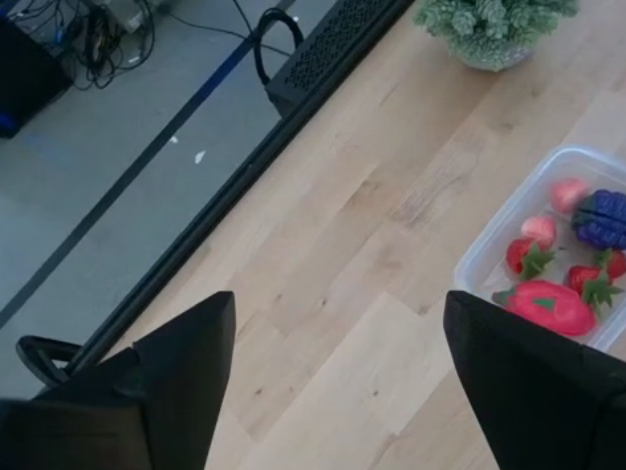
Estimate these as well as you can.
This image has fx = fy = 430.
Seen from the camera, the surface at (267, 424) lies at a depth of 414 mm.
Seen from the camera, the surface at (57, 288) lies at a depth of 1676 mm.
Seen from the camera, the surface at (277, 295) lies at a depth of 461 mm.
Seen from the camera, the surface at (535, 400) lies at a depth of 73 mm.
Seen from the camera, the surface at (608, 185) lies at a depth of 376 mm.
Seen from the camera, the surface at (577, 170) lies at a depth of 384 mm.
